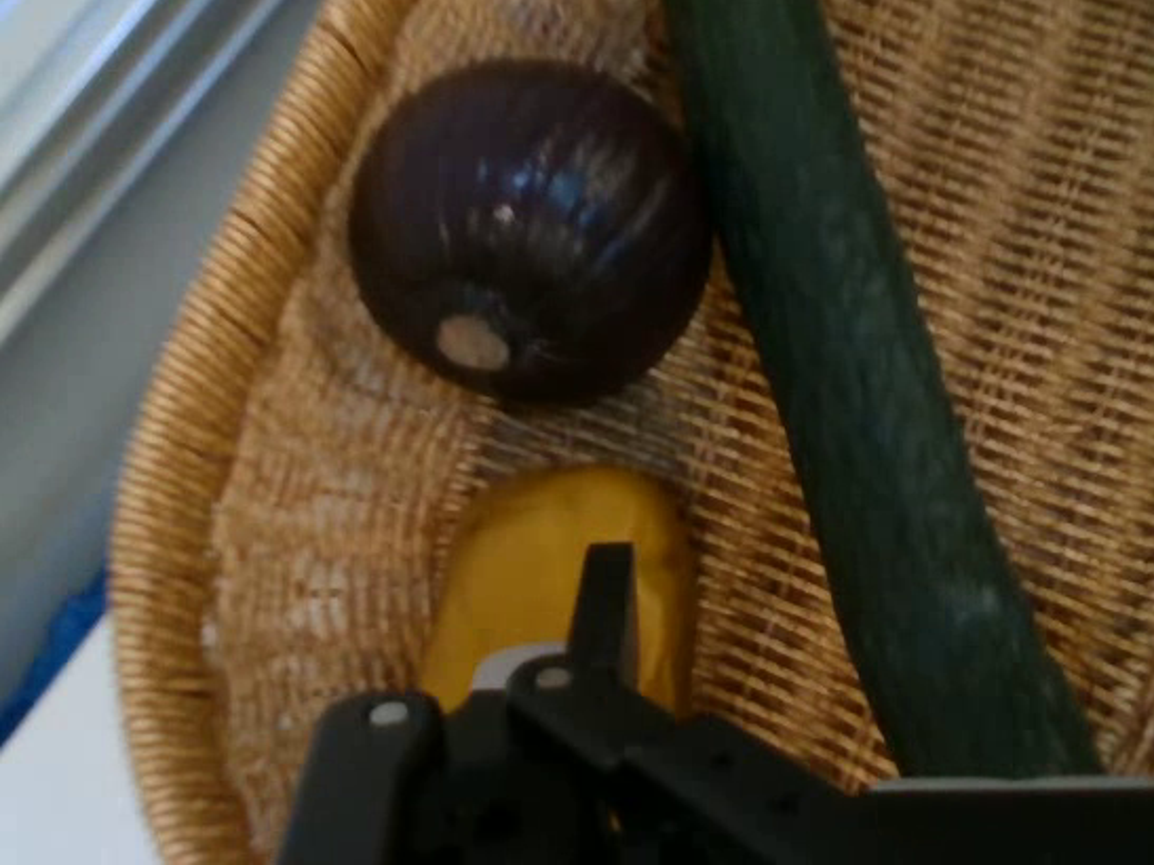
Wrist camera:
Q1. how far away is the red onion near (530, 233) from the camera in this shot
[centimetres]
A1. around 26.5 cm

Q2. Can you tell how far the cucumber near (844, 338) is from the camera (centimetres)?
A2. around 26.3 cm

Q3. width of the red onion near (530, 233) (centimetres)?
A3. around 8.1 cm

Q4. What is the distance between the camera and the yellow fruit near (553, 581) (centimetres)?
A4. around 26.3 cm

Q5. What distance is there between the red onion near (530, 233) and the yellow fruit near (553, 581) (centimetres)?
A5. around 7.2 cm

